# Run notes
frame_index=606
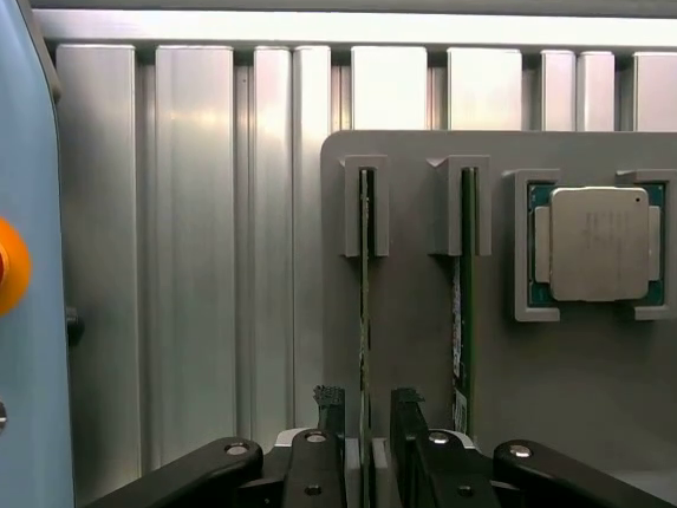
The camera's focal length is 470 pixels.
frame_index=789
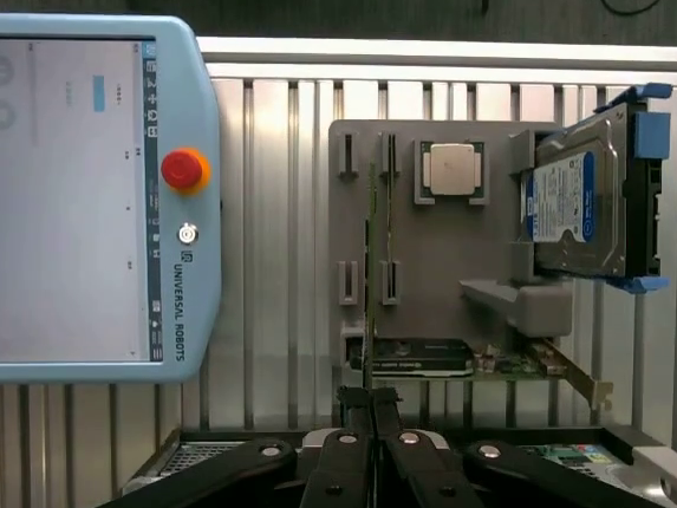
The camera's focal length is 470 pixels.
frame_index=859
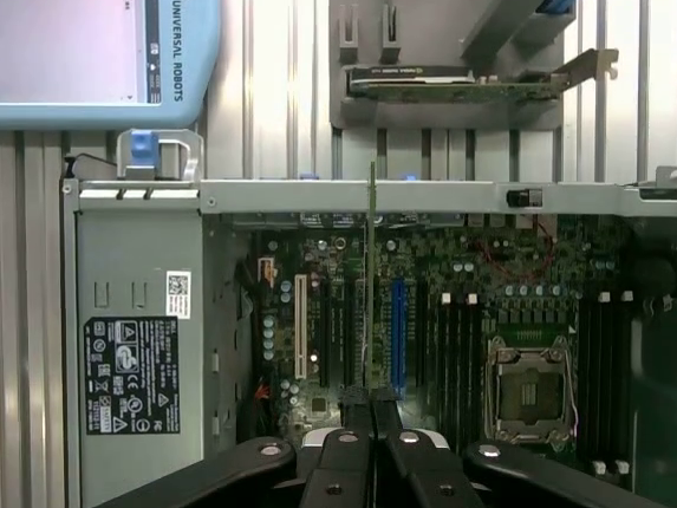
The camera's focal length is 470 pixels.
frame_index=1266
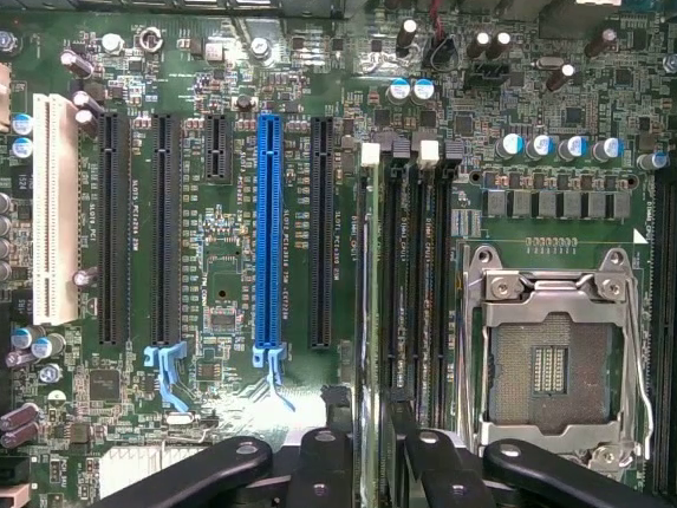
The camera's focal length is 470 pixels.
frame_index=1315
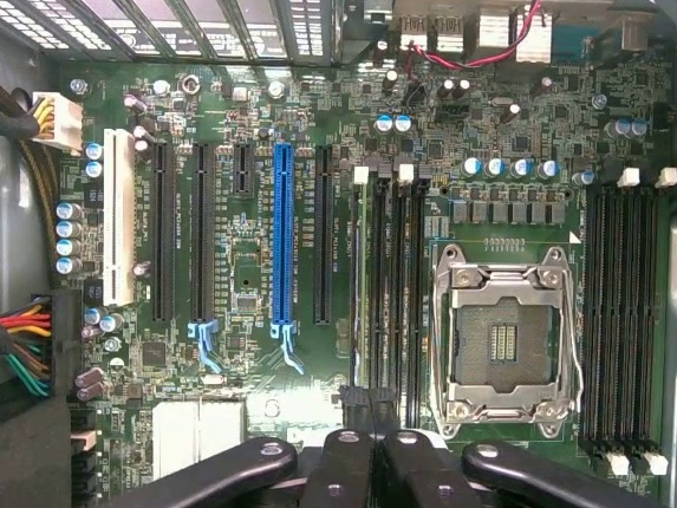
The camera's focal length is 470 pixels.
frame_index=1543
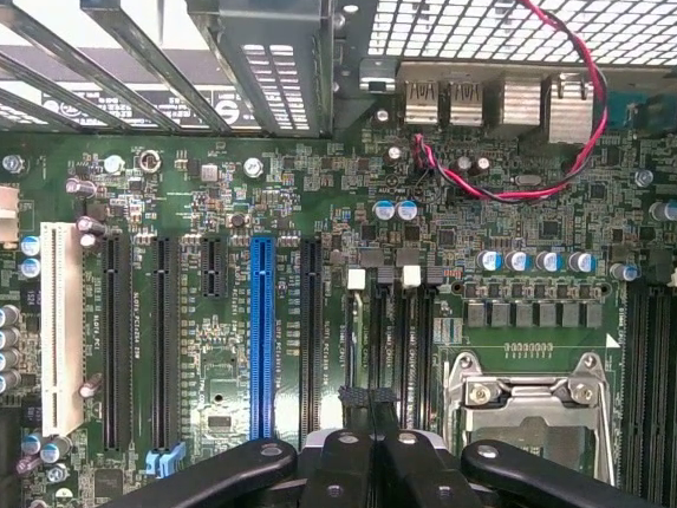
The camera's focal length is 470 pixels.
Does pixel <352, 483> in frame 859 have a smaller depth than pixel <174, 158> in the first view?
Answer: Yes.
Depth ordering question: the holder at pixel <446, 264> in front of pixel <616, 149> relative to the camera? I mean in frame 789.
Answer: No.
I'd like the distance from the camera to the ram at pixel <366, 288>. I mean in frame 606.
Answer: 17 cm.
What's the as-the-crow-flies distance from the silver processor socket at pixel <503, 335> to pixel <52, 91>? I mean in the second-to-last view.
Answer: 26 cm.
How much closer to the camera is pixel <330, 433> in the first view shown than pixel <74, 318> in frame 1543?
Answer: 8 cm.
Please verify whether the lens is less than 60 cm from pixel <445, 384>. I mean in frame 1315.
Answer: Yes.
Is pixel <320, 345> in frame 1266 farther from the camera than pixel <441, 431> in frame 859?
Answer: No.
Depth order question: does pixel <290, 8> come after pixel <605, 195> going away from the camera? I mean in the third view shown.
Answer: Yes.
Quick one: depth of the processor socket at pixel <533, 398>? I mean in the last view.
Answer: 20 cm.
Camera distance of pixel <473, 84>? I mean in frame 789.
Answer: 42 cm.
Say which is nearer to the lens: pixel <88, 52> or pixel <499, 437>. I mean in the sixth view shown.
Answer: Pixel <88, 52>.
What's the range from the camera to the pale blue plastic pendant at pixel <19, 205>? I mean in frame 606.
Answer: 15 cm.
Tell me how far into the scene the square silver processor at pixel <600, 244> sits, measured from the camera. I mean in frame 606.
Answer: 17 cm.
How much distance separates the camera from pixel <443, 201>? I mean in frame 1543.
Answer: 20 cm.
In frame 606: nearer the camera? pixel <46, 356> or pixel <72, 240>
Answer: Pixel <46, 356>.
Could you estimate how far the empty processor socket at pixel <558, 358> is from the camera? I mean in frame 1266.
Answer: 19 cm.
